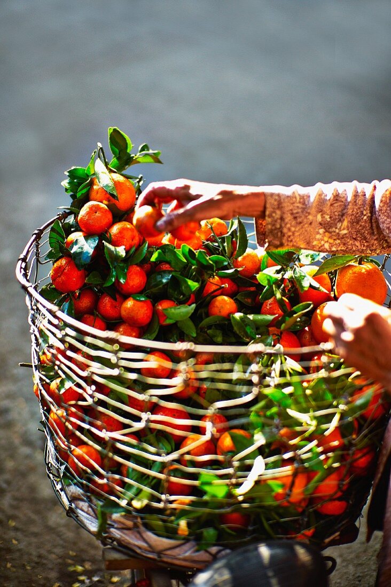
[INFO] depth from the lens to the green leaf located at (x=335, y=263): 106 cm
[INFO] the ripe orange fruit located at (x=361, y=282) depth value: 104 cm
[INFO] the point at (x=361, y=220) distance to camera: 103 cm
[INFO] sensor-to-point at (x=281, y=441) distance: 92 cm
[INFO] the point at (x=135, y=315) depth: 103 cm
